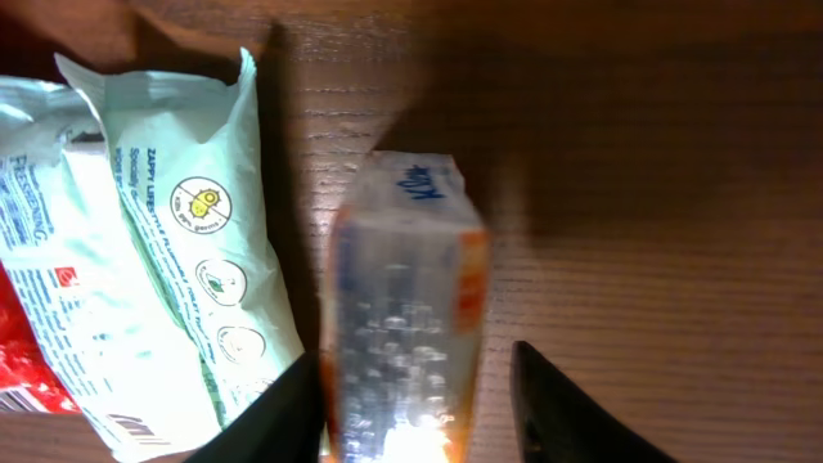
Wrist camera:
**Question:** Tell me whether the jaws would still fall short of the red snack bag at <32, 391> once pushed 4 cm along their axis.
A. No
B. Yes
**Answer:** A

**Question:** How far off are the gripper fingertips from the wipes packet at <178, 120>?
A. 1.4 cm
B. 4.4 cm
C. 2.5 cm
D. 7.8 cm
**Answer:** D

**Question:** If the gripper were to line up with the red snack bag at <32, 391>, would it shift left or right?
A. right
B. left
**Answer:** B

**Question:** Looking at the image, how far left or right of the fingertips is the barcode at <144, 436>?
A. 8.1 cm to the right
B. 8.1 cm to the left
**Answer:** B

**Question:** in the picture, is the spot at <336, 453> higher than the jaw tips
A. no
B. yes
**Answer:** A

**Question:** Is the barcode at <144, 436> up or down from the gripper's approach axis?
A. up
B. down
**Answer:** B

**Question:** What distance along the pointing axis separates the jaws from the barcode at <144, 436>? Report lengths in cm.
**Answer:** 1.7 cm

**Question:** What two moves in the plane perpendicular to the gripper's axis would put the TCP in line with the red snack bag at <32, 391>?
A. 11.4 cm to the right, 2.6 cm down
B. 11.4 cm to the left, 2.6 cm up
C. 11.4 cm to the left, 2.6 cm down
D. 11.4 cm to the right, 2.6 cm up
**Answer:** C

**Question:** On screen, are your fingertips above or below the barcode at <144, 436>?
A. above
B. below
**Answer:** A

